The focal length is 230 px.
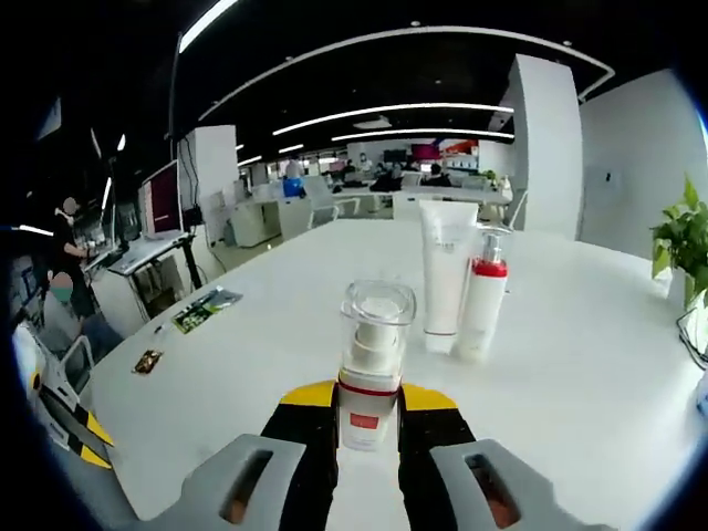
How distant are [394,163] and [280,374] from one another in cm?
543.9

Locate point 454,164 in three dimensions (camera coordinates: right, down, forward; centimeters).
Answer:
(208.5, -277.1, 498.0)

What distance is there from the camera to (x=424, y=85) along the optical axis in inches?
117.34

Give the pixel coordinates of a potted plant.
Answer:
(686, 238)

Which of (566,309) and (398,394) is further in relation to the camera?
(566,309)

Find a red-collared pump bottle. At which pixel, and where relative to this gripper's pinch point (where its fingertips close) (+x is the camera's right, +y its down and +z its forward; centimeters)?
[483, 304], offset (10.7, -2.7, 9.1)

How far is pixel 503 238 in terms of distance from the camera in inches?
8.08

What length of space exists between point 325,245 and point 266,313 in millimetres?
396

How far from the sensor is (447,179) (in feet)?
12.209

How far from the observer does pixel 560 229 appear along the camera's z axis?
1.952 metres

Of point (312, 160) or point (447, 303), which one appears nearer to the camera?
point (447, 303)

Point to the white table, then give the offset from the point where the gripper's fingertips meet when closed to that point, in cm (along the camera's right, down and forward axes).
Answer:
(254, 376), offset (-15.7, 7.2, 12.7)

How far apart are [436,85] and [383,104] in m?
1.326

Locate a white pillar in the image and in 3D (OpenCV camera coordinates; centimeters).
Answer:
(548, 144), at (191.1, -142.0, 163.2)

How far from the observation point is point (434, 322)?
0.257 m

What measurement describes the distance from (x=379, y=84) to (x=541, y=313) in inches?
168.46

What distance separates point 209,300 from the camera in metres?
0.438

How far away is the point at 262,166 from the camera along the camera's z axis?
5171mm

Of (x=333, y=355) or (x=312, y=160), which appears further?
(x=312, y=160)

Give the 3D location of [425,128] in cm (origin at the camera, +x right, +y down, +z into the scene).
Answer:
(140.2, -369.3, 484.6)

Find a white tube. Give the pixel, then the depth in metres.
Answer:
[446, 271], 0.231 metres

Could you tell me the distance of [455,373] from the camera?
249mm

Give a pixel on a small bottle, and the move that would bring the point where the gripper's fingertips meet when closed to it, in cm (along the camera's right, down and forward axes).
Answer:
(368, 365), offset (-1.1, -2.0, -3.9)
